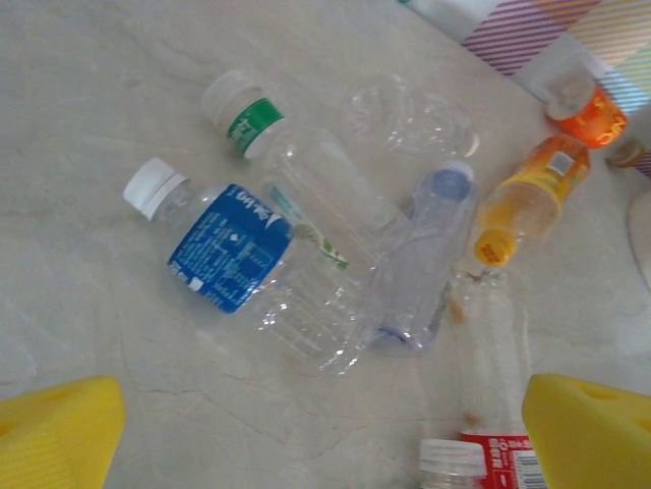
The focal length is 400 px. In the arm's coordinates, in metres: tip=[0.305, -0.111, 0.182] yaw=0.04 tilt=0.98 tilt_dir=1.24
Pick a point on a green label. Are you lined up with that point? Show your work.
Green label: at (260, 114)
Where the gripper would land, going straight down: (182, 415)
Offset right in the picture ≈ 0.015 m
Offset up in the picture ≈ 0.181 m
Picture right, in the arm's axes = (cos(yaw), sin(yaw)) = (cos(0.04), sin(0.04)) = (0.999, 0.040)
Picture up, in the arm's axes = (-sin(yaw), cos(yaw)) = (-0.040, 0.999)
Move = offset right × picture right + offset up × picture up = 0.015 × (0.999, 0.040) + 0.181 × (-0.040, 0.999) = (0.008, 0.181) m
Target = tip + move = (0.305, -0.111) + (0.008, 0.181) = (0.313, 0.070) m
Length of the move = √(0.008² + 0.181²) = 0.181 m
Lined up (within 0.02 m)? 0.181 ≥ 0.02, so no
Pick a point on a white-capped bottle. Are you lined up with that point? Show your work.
White-capped bottle: at (225, 243)
Where the gripper would land, going straight down: (182, 415)
Offset right in the picture ≈ -0.001 m
Offset up in the picture ≈ 0.080 m
Picture right, in the arm's axes = (cos(yaw), sin(yaw)) = (cos(0.04), sin(0.04)) = (0.999, 0.040)
Picture up, in the arm's axes = (-sin(yaw), cos(yaw)) = (-0.040, 0.999)
Move = offset right × picture right + offset up × picture up = -0.001 × (0.999, 0.040) + 0.080 × (-0.040, 0.999) = (-0.004, 0.080) m
Target = tip + move = (0.305, -0.111) + (-0.004, 0.080) = (0.301, -0.031) m
Length of the move = √((-0.004)² + 0.080²) = 0.080 m
Lined up (within 0.02 m)? 0.080 ≥ 0.02, so no
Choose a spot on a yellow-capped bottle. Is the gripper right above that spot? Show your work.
Yellow-capped bottle: at (523, 208)
Where the gripper would land, going straight down: (182, 415)
Offset right in the picture ≈ 0.271 m
Offset up in the picture ≈ 0.177 m
Picture right, in the arm's axes = (cos(yaw), sin(yaw)) = (cos(0.04), sin(0.04)) = (0.999, 0.040)
Picture up, in the arm's axes = (-sin(yaw), cos(yaw)) = (-0.040, 0.999)
Move = offset right × picture right + offset up × picture up = 0.271 × (0.999, 0.040) + 0.177 × (-0.040, 0.999) = (0.264, 0.188) m
Target = tip + move = (0.305, -0.111) + (0.264, 0.188) = (0.569, 0.077) m
Length of the move = √(0.264² + 0.188²) = 0.324 m
Lined up (within 0.02 m)? 0.324 ≥ 0.02, so no
